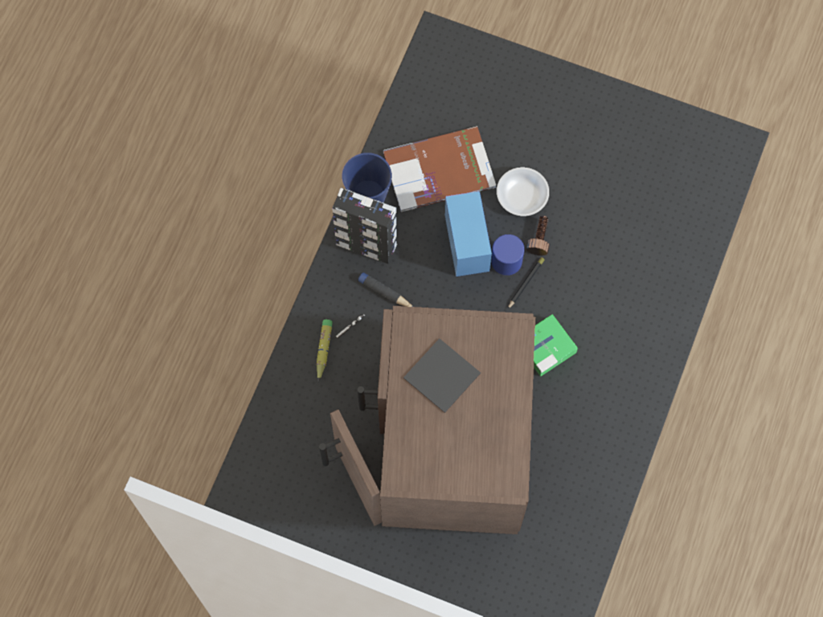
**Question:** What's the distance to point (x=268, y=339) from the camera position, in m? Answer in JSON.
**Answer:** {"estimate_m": 3.80}

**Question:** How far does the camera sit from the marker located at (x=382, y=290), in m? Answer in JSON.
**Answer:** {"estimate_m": 2.98}

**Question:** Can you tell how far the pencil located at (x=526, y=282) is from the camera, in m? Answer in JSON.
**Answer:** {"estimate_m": 3.00}

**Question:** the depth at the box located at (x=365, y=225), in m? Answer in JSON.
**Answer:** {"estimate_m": 2.88}

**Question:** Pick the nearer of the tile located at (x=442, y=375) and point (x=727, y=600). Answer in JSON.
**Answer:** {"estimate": "tile located at (x=442, y=375)"}

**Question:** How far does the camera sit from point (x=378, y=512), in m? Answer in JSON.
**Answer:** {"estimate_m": 2.78}

